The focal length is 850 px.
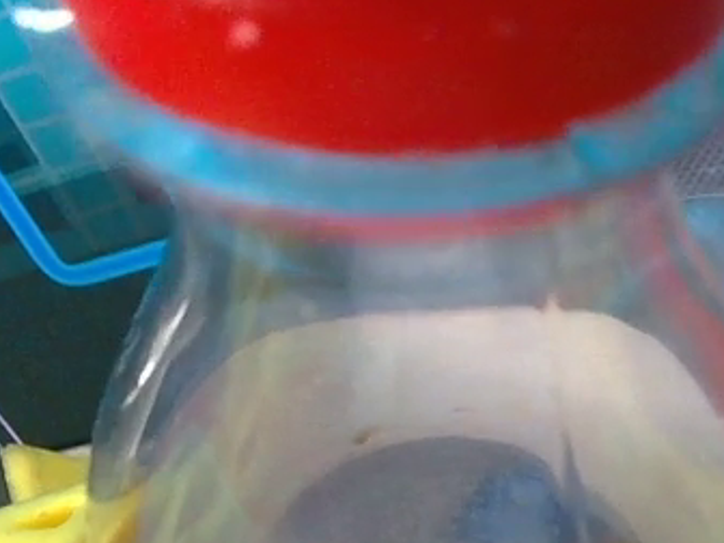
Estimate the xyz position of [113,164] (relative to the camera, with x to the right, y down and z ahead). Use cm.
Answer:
(-16.3, -7.1, 56.6)

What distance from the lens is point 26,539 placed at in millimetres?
79

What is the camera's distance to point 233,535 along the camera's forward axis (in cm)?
6.9

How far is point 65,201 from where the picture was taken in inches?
23.03

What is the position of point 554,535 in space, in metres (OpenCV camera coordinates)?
(0.015, 0.020, 0.066)

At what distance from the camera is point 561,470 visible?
0.068 m

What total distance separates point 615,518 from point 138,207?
548mm

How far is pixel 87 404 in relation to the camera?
69.4 centimetres

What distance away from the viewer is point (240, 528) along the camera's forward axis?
6.9 cm

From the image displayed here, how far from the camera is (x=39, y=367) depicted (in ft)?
2.212

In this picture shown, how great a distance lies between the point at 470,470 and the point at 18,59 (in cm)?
53.0

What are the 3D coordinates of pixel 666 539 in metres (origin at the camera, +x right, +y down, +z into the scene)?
(0.025, 0.022, 0.069)

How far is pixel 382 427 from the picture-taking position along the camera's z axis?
6.9 cm

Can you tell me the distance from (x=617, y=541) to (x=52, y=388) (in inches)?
26.61

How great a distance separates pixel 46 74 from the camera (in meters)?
0.532
